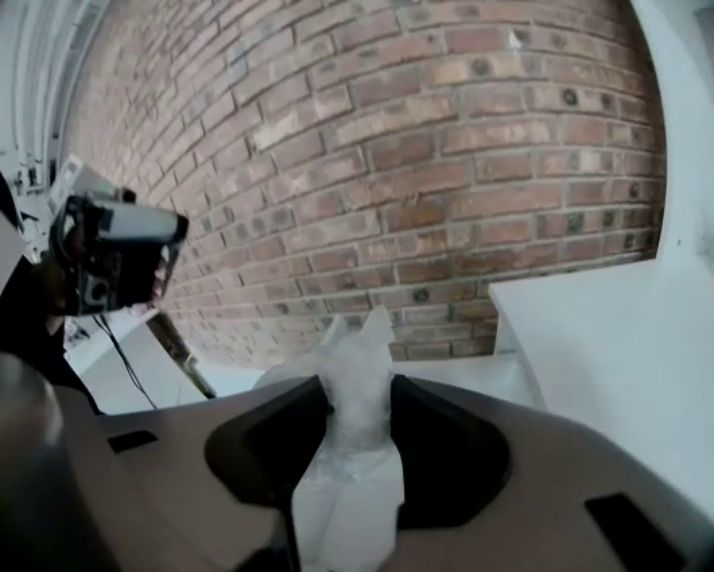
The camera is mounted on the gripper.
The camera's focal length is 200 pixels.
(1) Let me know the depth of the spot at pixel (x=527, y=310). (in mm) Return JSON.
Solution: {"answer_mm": 211}
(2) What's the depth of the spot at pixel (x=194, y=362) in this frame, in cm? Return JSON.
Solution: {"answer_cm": 101.7}
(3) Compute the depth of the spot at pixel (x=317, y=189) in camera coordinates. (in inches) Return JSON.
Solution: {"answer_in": 15.2}
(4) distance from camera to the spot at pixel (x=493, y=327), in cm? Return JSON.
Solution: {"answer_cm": 44.3}
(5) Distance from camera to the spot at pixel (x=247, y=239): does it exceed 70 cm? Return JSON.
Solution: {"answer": false}
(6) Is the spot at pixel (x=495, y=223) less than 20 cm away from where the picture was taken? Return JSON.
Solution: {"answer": false}
